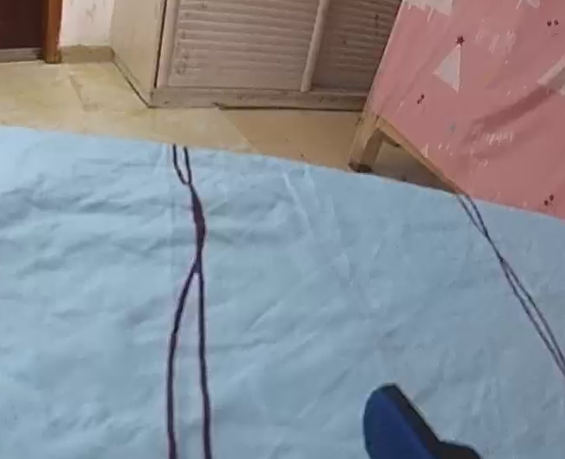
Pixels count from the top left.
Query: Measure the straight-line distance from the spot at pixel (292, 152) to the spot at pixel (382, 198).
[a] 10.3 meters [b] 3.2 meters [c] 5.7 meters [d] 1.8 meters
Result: d
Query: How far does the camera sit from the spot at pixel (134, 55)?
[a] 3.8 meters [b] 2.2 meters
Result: b
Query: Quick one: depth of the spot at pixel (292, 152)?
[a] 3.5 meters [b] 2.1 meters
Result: b
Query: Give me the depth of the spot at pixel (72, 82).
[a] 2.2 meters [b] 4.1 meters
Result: a
